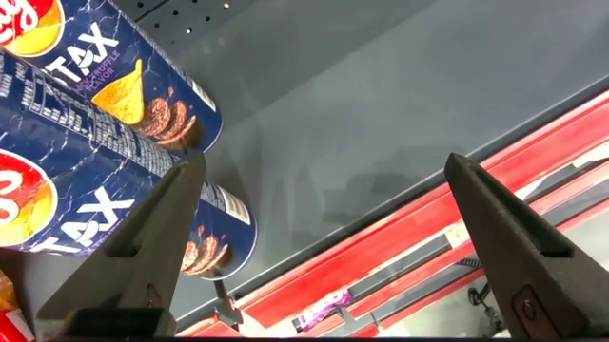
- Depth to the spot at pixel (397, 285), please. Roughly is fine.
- 60 cm
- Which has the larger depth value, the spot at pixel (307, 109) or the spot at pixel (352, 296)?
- the spot at pixel (352, 296)
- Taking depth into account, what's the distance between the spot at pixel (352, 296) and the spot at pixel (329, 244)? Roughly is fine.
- 43 cm
